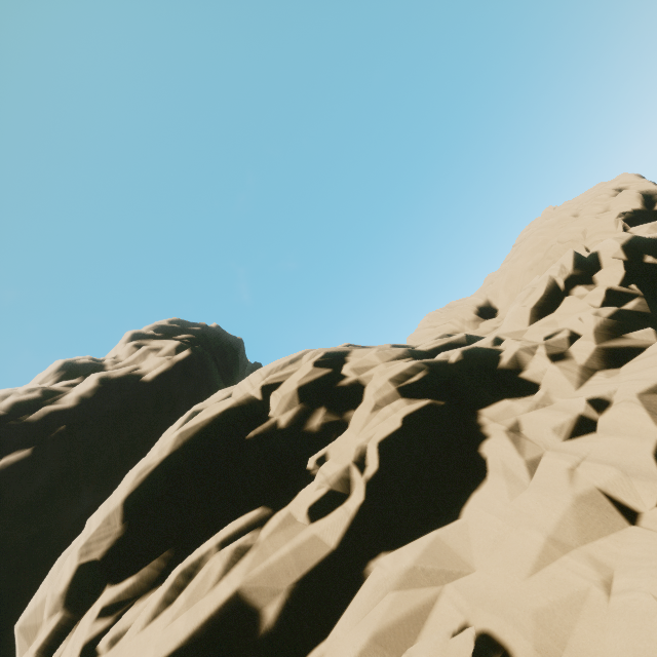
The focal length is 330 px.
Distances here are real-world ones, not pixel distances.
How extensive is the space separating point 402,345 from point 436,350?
1.92 metres

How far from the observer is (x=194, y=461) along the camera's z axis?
38.6 feet

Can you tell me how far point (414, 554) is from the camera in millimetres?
8031

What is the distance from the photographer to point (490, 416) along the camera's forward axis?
1077 centimetres

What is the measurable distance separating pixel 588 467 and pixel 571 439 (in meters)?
1.09

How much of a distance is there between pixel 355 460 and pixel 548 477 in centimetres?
510

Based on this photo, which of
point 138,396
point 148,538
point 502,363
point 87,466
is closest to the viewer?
point 148,538

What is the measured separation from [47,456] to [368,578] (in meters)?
25.1

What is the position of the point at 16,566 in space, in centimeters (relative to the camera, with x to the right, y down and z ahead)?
(-1839, 1403, 1939)

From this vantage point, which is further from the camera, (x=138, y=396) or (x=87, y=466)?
(x=138, y=396)

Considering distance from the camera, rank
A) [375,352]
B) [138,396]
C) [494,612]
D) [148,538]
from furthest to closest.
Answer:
[138,396]
[375,352]
[148,538]
[494,612]

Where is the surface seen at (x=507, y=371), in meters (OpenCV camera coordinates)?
(6.68, 1.59, 12.26)

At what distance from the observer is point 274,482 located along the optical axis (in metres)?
11.3

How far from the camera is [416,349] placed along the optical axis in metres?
15.2

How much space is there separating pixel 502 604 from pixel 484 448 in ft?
13.6

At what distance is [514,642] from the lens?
18.8 ft

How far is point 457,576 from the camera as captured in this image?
747 cm

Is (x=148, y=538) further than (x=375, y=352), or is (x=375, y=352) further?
(x=375, y=352)

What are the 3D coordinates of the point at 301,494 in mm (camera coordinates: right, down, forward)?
(-848, 5165, 10234)

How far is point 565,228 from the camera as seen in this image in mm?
22188

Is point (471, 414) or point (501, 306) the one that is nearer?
point (471, 414)

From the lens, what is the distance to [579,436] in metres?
9.20

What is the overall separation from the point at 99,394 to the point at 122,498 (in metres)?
20.5
